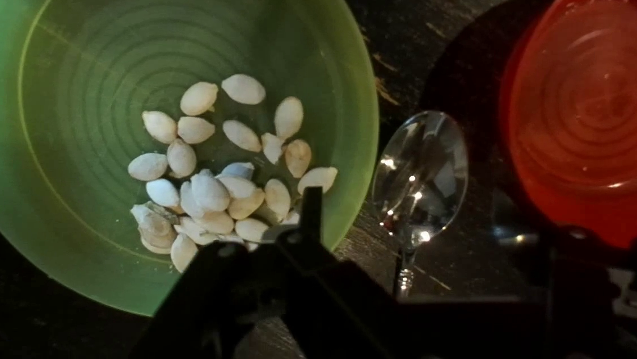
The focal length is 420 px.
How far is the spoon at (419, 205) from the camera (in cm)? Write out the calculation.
True size ~ 4.1 cm
Edge pixels: (373, 182), (452, 221)
Size in pixels = sqrt((452 - 373)**2 + (221 - 182)**2) = 88 px
Distance = focal length * true size / size in pixels = 420 * 4.1 / 88 = 19.6 cm
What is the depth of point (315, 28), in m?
0.184
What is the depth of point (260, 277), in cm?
11.3
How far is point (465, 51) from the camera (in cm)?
18.9
